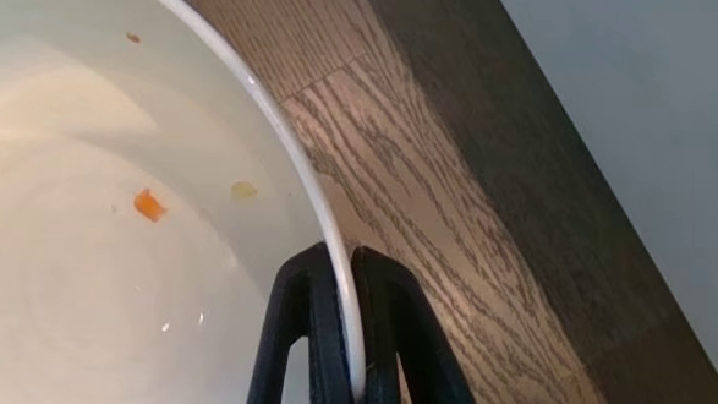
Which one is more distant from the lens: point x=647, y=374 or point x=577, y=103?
Point x=647, y=374 is the farther one.

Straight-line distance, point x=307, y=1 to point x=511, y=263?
About 0.272 m apart.

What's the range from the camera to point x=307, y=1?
Maybe 0.673 m.

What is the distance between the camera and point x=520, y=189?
I'd say 0.669 m.

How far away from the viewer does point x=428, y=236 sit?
Depth: 0.655 m.

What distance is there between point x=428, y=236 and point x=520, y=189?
About 0.085 m.

